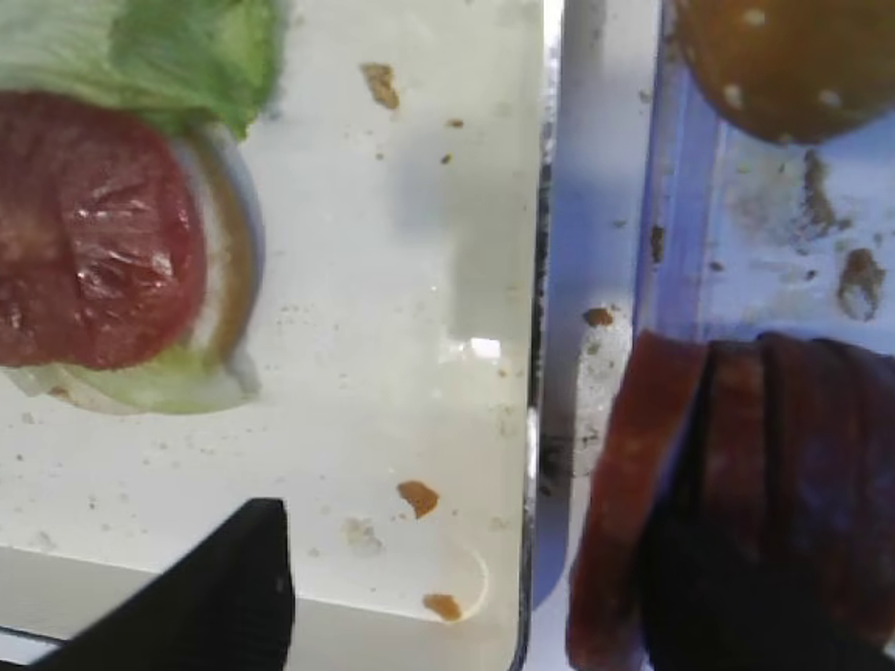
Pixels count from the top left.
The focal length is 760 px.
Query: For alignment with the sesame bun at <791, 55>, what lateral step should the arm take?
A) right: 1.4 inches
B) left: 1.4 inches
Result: A)
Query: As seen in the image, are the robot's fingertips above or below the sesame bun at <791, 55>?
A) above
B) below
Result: B)
